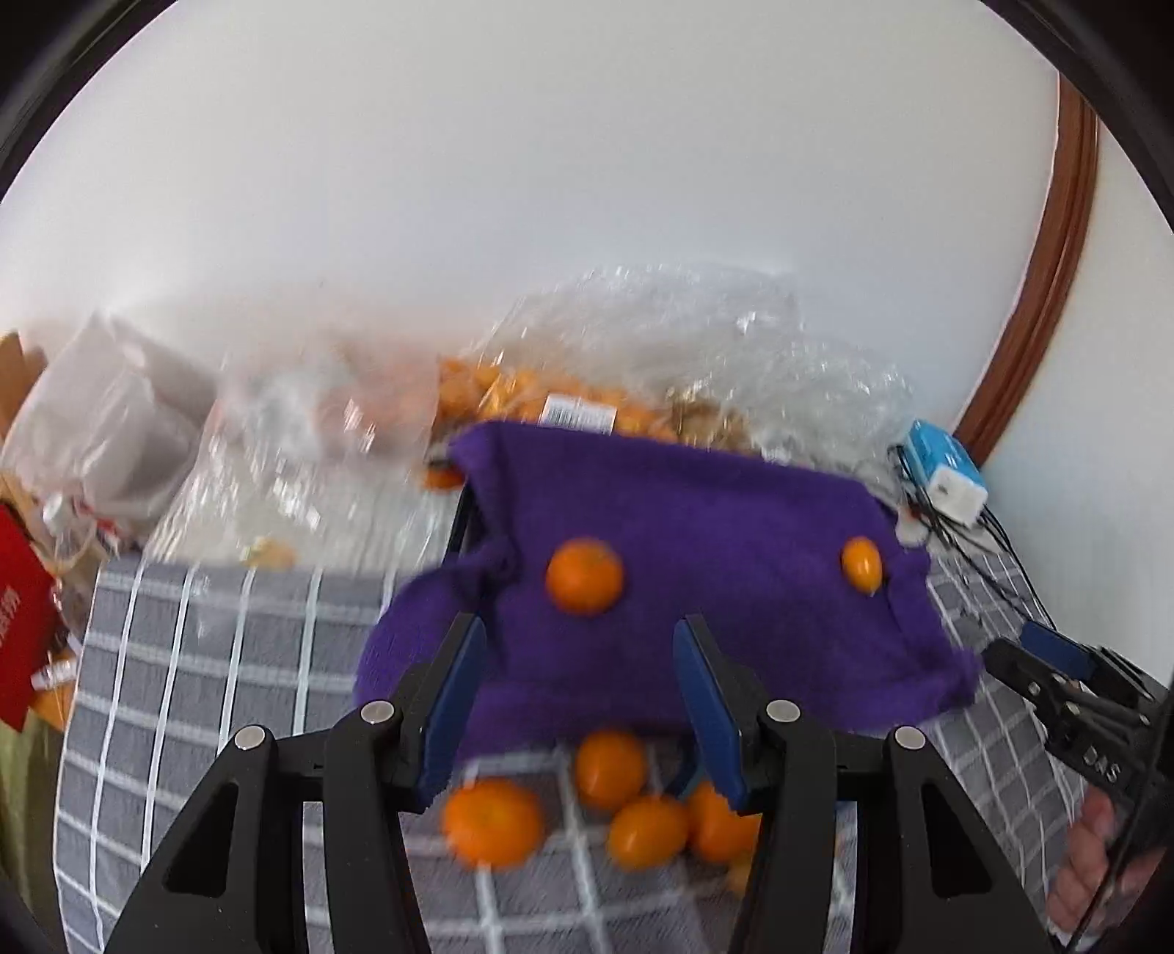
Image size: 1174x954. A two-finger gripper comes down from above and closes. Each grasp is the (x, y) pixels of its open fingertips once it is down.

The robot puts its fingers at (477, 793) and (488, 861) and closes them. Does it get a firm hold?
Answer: No

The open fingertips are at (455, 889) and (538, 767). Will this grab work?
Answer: Yes

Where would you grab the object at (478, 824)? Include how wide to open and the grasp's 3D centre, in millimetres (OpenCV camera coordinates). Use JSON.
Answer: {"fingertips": [[420, 815], [567, 832]], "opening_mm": 62, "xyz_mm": [-36, 131, 150]}

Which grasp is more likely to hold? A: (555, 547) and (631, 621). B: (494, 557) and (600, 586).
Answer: A

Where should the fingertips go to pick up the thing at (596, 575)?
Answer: [[527, 573], [634, 607]]

